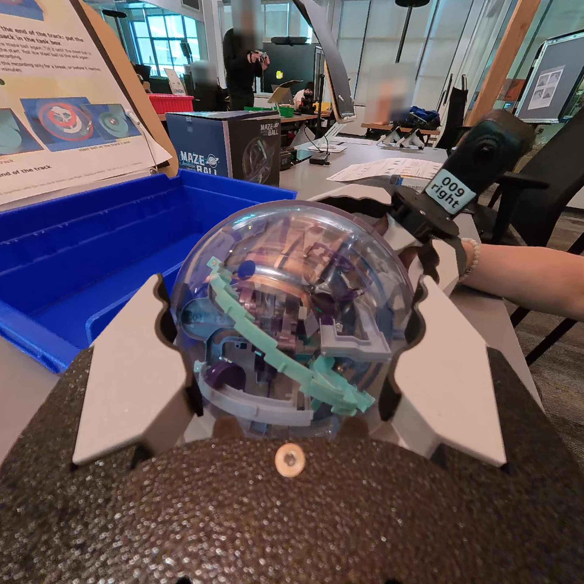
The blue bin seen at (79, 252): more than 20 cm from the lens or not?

yep

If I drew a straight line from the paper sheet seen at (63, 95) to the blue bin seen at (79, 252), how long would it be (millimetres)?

approximately 194 mm

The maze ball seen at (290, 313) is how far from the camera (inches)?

approximately 4.7 in

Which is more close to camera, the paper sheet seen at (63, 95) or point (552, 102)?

the paper sheet seen at (63, 95)

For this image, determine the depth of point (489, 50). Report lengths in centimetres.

approximately 464.5 cm

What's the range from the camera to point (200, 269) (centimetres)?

approximately 12.8 cm

